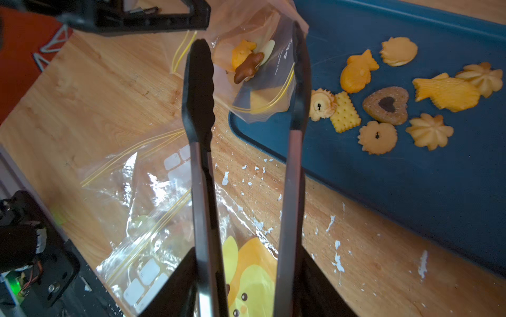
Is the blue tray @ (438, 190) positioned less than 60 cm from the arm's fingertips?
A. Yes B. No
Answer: A
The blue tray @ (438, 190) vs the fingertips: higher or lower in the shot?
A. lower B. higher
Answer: B
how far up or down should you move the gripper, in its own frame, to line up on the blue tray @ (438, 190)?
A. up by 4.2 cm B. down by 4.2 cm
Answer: B
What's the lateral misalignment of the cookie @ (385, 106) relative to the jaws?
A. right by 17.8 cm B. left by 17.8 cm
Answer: A
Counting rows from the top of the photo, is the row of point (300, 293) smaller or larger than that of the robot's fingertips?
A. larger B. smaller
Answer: A
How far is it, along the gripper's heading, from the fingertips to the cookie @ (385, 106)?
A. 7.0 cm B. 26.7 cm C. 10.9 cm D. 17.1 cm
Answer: D
